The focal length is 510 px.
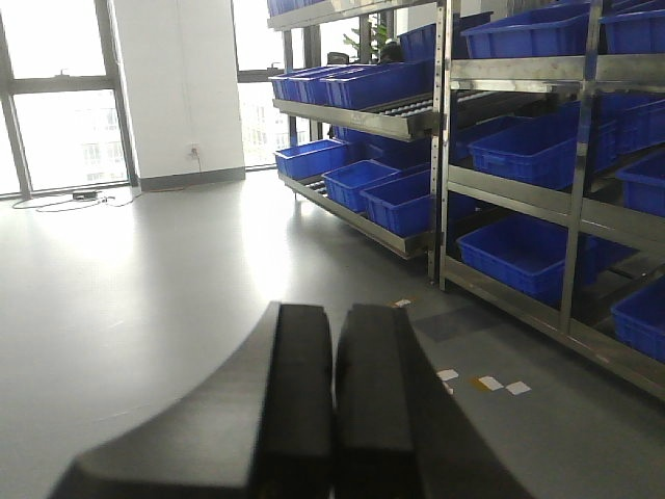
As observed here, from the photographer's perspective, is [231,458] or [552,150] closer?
[231,458]

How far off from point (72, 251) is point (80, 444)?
1920 mm

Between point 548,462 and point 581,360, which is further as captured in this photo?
point 581,360

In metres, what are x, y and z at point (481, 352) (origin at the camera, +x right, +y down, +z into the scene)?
(0.580, 0.457, 1.862)

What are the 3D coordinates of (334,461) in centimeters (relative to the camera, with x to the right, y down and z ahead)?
(0.2, 3.3, 7.3)

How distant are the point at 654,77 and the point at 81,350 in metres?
2.101

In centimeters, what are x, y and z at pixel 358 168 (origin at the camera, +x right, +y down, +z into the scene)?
(22.7, -33.9, 303.3)

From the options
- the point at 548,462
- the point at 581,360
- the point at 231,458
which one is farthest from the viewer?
the point at 581,360

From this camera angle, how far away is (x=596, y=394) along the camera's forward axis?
1.612 metres

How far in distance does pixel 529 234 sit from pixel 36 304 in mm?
2279

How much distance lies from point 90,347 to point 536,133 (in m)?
1.916

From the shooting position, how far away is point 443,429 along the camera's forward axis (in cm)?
7.4

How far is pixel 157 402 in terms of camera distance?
67.21 inches

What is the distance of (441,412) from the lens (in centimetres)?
7.9

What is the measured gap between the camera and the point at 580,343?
1618mm

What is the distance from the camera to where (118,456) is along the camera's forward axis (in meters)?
0.062

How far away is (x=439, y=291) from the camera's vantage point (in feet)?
7.647

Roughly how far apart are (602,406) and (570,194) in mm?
653

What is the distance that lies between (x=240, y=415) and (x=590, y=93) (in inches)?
58.62

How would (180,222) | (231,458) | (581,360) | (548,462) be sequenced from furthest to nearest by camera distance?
(180,222)
(581,360)
(548,462)
(231,458)

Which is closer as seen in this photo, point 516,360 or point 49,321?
point 516,360

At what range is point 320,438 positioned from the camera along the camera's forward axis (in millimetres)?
75

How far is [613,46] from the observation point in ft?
4.151
